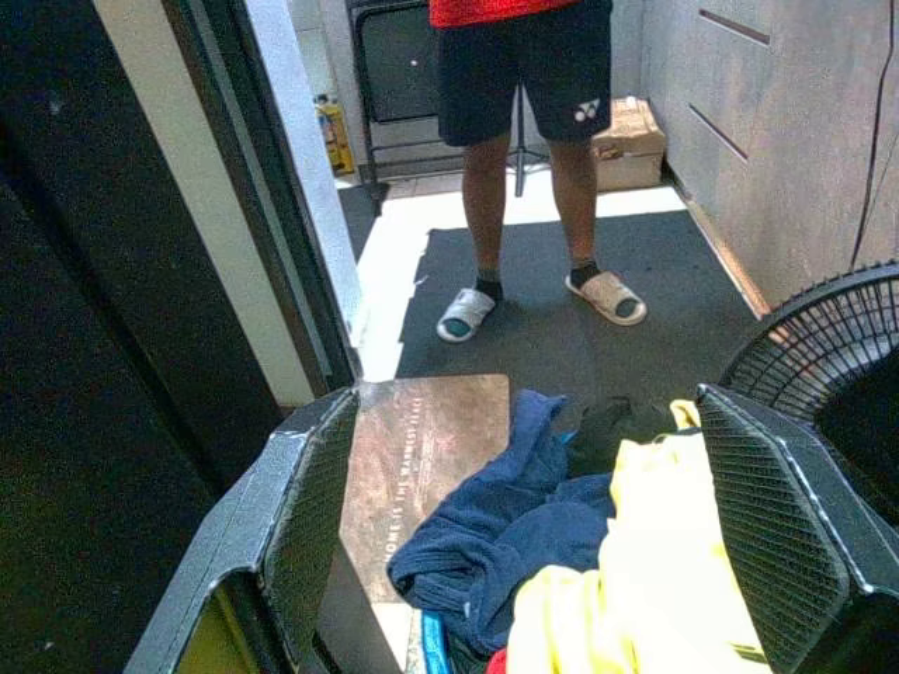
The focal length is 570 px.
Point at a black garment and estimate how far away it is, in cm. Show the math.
Position in the image: (615, 420)
Edge pixels: (569, 459), (656, 403)
Apparent span = √((656 - 569)² + (459 - 403)²) = 103 px
Real span ≈ 8.7 cm
Depth = focal length · real span / apparent span = 570 · 8.7 / 103 = 48.1 cm
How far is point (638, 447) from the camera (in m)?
0.42
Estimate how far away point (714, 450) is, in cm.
10.5
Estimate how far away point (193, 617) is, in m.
0.06
